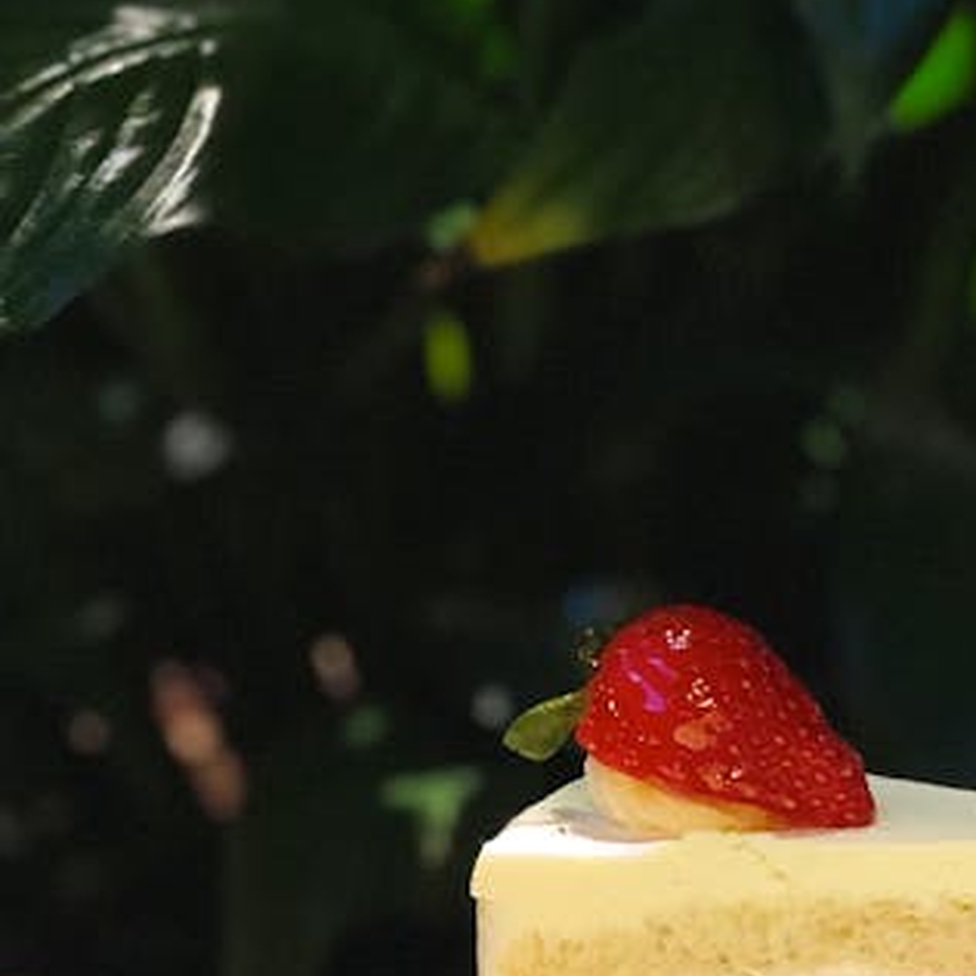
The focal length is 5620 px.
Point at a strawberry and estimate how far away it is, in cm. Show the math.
Pixel: (705, 730)
Edge pixels: (542, 702), (875, 804)
Size in pixels = sqrt((875 - 542)^2 + (804 - 702)^2) = 348 px
Physical size: about 4.0 cm
Depth = focal length * physical size / size in pixels = 5620 * 4.0 / 348 = 64.6 cm
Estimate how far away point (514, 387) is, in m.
0.890
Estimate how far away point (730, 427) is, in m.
0.920
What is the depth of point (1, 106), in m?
0.688
